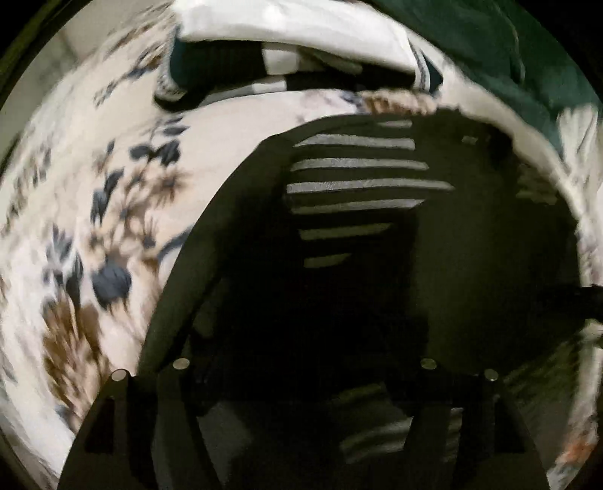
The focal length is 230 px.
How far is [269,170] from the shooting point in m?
0.154

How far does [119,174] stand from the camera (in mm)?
156

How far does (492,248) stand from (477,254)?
2.0 centimetres

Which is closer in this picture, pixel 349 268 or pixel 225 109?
pixel 349 268

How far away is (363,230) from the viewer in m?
0.151

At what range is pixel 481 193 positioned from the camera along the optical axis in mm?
163

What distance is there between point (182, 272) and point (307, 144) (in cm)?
13.0

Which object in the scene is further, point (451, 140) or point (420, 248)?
point (451, 140)

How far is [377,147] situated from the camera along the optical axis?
173mm

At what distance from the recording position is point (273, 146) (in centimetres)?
16.2

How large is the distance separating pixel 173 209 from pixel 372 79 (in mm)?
235

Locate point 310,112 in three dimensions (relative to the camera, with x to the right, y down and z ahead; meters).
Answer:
(0.006, -0.136, 0.190)

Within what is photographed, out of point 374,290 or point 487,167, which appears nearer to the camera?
point 374,290

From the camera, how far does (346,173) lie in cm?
16.3

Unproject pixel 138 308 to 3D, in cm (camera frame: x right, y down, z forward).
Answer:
(-11.8, 3.8, 13.1)

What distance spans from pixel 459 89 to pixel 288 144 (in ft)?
0.980

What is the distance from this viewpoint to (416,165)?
0.170m
